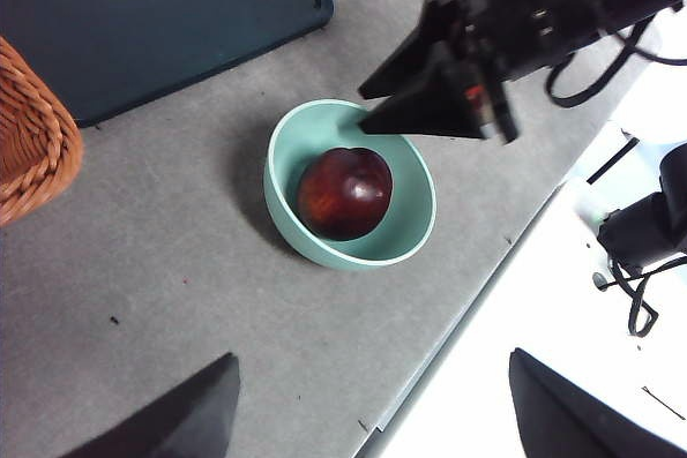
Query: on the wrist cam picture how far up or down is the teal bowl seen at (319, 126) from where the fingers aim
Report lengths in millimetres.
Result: up 17
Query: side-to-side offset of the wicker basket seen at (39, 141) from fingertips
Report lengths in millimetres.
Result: left 159
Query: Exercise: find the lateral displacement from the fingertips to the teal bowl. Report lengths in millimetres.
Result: left 41
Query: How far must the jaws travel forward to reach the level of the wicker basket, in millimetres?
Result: 143
